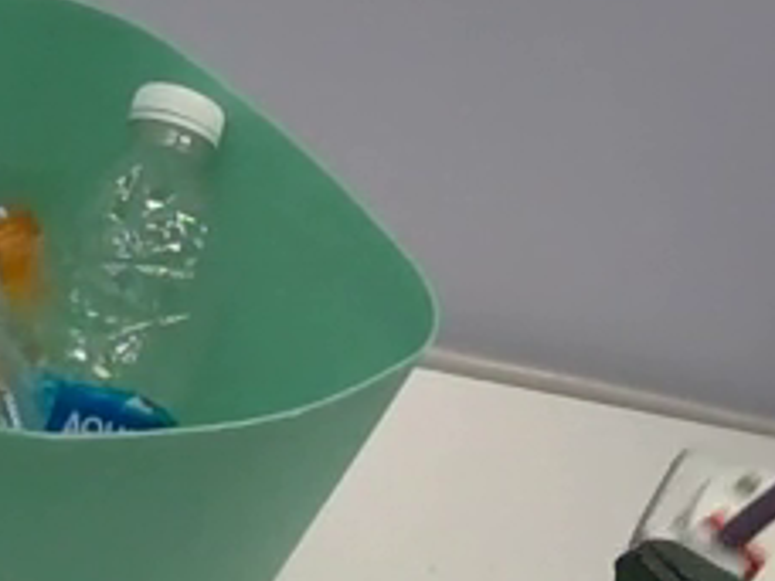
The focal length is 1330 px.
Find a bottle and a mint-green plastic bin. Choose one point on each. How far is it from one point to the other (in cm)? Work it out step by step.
Bottle: pixel (127, 310), depth ≈ 44.3 cm
Mint-green plastic bin: pixel (73, 579), depth ≈ 32.1 cm
Offset in the image plane ≈ 7.4 cm
Depth offset = 44.3 - 32.1 = 12.2 cm
Distance = sqrt(offset in the image plane^2 + depth offset^2) = sqrt(7.4^2 + 12.2^2) = 14.3 cm
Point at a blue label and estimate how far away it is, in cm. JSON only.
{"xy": [79, 402], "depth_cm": 41.7}
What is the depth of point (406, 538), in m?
0.747
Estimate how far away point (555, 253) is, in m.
0.905
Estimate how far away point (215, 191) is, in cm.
46.2
